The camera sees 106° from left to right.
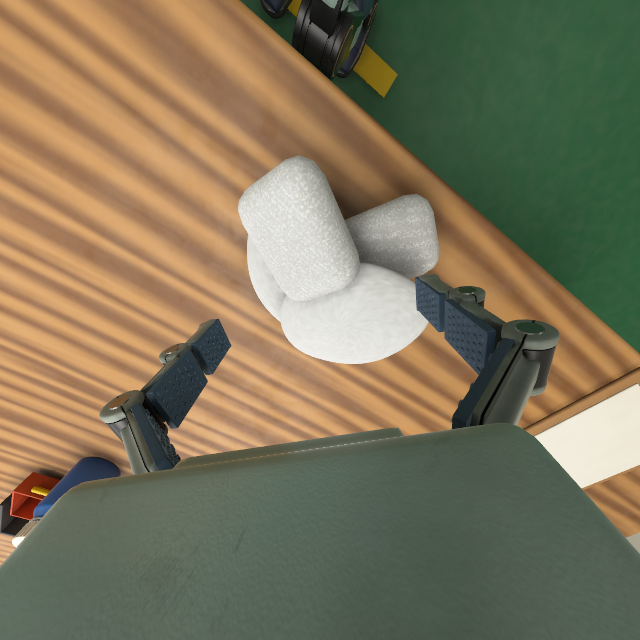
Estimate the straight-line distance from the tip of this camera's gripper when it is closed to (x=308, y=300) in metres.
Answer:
0.089

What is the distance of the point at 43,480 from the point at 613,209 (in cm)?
200.3

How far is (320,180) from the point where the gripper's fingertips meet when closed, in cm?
10.7

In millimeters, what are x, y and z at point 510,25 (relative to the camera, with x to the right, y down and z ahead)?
(594, -918, 747)

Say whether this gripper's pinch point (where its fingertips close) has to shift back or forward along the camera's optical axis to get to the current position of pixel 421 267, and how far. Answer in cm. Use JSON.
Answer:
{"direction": "forward", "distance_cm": 9.2}

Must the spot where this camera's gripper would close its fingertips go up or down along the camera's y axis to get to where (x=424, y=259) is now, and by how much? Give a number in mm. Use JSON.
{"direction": "up", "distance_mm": 60}

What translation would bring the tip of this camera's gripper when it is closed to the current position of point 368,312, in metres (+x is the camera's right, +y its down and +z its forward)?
(0.051, -0.003, 0.068)

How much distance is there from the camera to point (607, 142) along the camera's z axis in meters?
0.878

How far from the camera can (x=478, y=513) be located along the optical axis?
0.032 meters

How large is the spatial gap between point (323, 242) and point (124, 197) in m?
0.254

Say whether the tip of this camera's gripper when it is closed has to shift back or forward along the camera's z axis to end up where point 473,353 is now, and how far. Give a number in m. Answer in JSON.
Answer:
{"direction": "back", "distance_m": 0.067}

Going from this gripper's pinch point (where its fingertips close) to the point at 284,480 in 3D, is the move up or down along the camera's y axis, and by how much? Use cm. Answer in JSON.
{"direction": "down", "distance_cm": 3.2}

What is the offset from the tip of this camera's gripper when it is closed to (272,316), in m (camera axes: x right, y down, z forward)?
(-0.066, -0.001, 0.175)

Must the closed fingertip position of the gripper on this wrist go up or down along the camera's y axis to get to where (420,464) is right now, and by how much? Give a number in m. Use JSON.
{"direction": "down", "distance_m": 0.028}

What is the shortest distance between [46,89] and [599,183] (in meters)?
1.561

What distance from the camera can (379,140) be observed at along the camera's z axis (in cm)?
25.1

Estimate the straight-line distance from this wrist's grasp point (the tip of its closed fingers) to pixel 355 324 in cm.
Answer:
8.9

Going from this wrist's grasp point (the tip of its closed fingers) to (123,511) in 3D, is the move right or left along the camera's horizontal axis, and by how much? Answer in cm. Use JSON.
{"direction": "left", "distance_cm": 3.3}

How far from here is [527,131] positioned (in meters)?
0.866

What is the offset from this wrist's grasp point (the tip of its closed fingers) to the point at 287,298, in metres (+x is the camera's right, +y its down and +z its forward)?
(-0.035, -0.020, 0.104)
